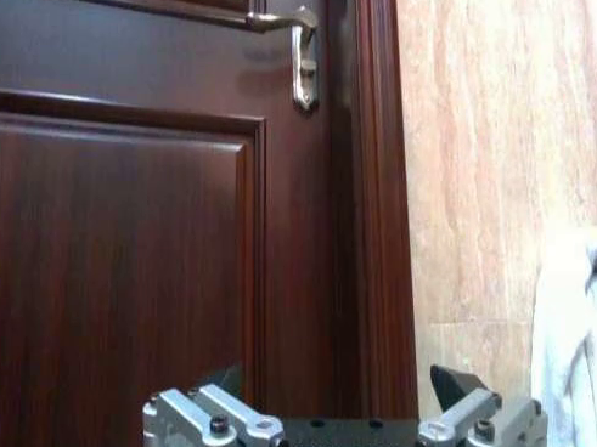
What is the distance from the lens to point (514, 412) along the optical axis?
144mm

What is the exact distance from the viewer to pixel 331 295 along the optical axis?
638 mm

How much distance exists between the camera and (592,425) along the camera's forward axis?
58.1cm

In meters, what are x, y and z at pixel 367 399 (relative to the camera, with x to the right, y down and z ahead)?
(0.097, 0.184, 0.537)

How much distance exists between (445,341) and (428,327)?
3.2 centimetres

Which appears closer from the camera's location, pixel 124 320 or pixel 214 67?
pixel 124 320

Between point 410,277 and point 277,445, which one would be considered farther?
point 410,277

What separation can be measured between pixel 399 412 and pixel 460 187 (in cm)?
28.6

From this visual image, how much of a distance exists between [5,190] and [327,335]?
492 millimetres

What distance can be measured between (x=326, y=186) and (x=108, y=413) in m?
0.42

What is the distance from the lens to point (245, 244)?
633 mm

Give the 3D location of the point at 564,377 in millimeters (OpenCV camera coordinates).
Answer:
(421, 182, 590)

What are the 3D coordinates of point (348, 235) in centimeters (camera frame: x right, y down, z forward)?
(7.8, 1.4, 60.7)

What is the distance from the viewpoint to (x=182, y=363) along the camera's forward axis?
0.58m

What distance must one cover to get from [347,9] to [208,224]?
350 millimetres

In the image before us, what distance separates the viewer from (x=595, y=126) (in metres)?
0.71

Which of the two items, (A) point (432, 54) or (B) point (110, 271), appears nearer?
(B) point (110, 271)

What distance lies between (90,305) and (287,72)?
1.376ft

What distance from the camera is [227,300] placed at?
61.3 centimetres

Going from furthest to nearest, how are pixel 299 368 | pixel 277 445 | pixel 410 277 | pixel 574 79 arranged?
pixel 574 79 → pixel 299 368 → pixel 410 277 → pixel 277 445

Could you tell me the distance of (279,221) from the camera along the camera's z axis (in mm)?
651

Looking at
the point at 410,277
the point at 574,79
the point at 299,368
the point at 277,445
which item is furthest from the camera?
the point at 574,79

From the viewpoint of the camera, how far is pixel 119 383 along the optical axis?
0.56m
